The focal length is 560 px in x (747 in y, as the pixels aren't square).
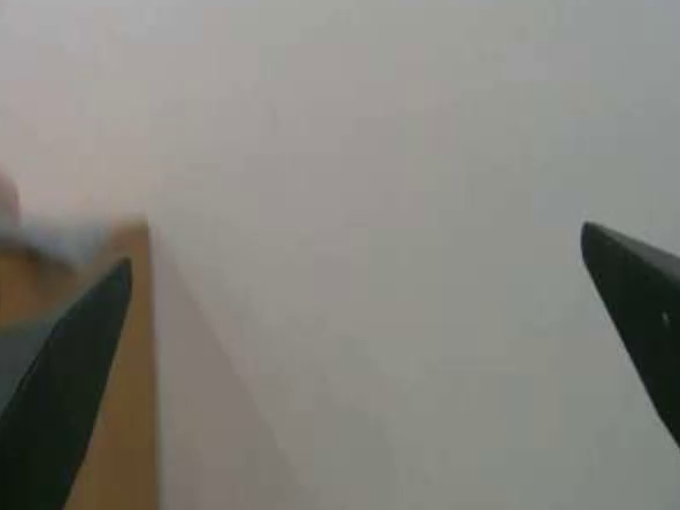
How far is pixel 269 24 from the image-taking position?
0.733m

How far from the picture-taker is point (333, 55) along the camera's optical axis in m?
0.734

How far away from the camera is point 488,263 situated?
0.752m

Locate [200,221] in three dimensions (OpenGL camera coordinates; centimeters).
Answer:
(-19.3, 3.6, -75.8)

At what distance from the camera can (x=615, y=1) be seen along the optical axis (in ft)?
2.348

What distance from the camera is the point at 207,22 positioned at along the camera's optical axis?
2.412 feet

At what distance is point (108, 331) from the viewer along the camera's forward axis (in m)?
0.117

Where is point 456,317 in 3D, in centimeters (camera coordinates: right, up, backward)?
(15.5, -6.1, -76.0)

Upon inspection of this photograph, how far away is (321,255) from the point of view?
757mm

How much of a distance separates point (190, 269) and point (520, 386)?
46.4 cm

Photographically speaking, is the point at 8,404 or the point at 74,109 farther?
the point at 74,109

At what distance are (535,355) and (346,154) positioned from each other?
0.323 meters

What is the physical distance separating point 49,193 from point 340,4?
0.452m

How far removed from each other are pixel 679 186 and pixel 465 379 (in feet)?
1.100

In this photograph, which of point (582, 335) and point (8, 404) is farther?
point (582, 335)

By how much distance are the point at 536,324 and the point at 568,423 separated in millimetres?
109

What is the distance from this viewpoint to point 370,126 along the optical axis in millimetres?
741

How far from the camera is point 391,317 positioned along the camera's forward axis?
762 millimetres

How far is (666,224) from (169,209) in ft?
2.175

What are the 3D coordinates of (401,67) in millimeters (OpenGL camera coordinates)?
(81, 188, -733)
